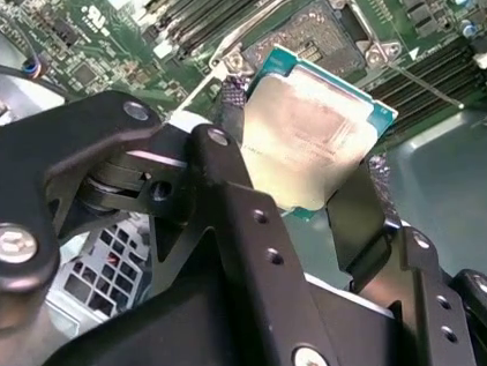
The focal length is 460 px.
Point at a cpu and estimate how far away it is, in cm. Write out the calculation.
Pixel: (309, 140)
Edges: (245, 105), (354, 168)
Apparent size = sqrt((354 - 245)**2 + (168 - 105)**2) = 126 px
True size ~ 4.1 cm
Distance from the camera = focal length * true size / apparent size = 460 * 4.1 / 126 = 15.0 cm
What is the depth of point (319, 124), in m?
0.14
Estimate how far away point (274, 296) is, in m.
0.07
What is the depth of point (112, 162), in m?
0.10
